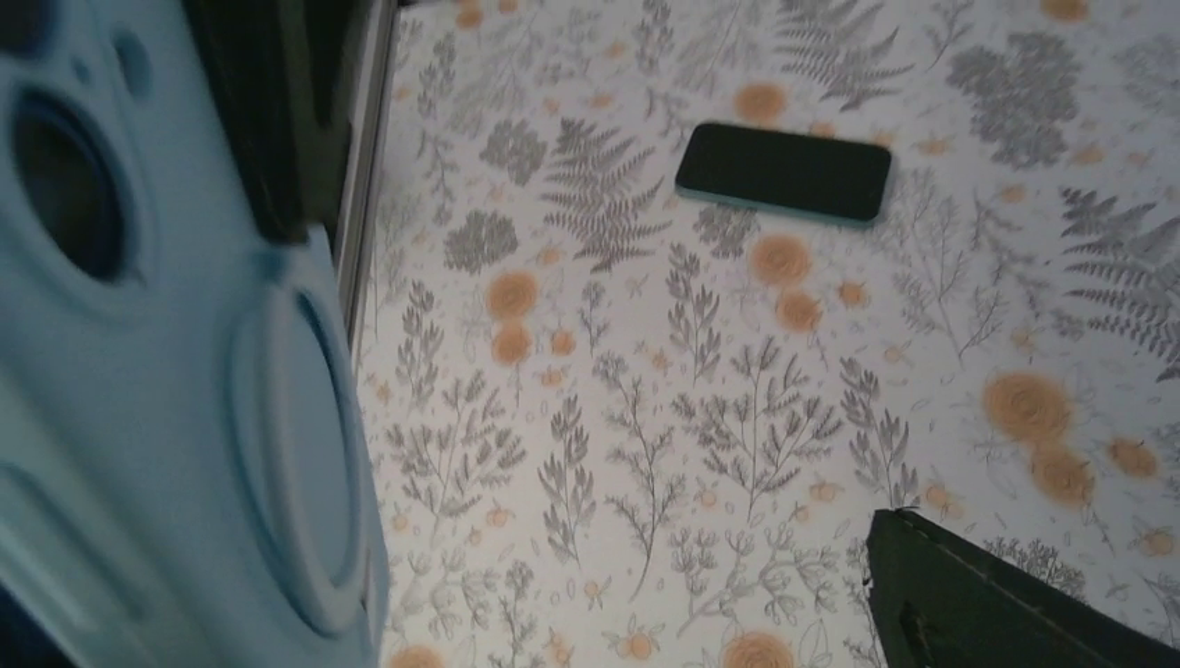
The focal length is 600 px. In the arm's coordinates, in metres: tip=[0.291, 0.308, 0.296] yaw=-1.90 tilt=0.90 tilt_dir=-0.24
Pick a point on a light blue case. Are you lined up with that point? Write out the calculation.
Light blue case: pixel (120, 423)
Where the gripper would land, going straight down: (670, 607)
Gap right in the image ≈ -0.030 m
Gap up in the image ≈ 0.004 m
Image right, in the arm's axes = (cos(yaw), sin(yaw)) = (cos(-1.90), sin(-1.90)) = (-0.323, -0.946)
Image up, in the arm's axes = (-sin(yaw), cos(yaw)) = (0.946, -0.323)
Move = gap right × image right + gap up × image up = -0.030 × (-0.323, -0.946) + 0.004 × (0.946, -0.323) = (0.013, 0.027) m
New position = tip + move = (0.291, 0.308) + (0.013, 0.027) = (0.304, 0.335) m
Distance to move = √(0.013² + 0.027²) = 0.030 m
Lined up (within 0.02 m)? 0.030 ≥ 0.02, so no
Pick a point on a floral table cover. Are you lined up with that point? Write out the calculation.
Floral table cover: pixel (678, 376)
Where the gripper would land, going straight down: (670, 607)
Gap right in the image ≈ 0.013 m
Gap up in the image ≈ 0.142 m
Image right, in the arm's axes = (cos(yaw), sin(yaw)) = (cos(-1.90), sin(-1.90)) = (-0.323, -0.946)
Image up, in the arm's axes = (-sin(yaw), cos(yaw)) = (0.946, -0.323)
Move = gap right × image right + gap up × image up = 0.013 × (-0.323, -0.946) + 0.142 × (0.946, -0.323) = (0.130, -0.058) m
New position = tip + move = (0.291, 0.308) + (0.130, -0.058) = (0.421, 0.250) m
Distance to move = √(0.130² + (-0.058)²) = 0.142 m
Lined up (within 0.02 m)? 0.142 ≥ 0.02, so no
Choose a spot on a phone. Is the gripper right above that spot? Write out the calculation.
Phone: pixel (813, 177)
Where the gripper would land, going straight down: (670, 607)
Gap right in the image ≈ 0.119 m
Gap up in the image ≈ 0.283 m
Image right, in the arm's axes = (cos(yaw), sin(yaw)) = (cos(-1.90), sin(-1.90)) = (-0.323, -0.946)
Image up, in the arm's axes = (-sin(yaw), cos(yaw)) = (0.946, -0.323)
Move = gap right × image right + gap up × image up = 0.119 × (-0.323, -0.946) + 0.283 × (0.946, -0.323) = (0.229, -0.204) m
New position = tip + move = (0.291, 0.308) + (0.229, -0.204) = (0.520, 0.104) m
Distance to move = √(0.229² + (-0.204)²) = 0.307 m
Lined up (within 0.02 m)? 0.307 ≥ 0.02, so no
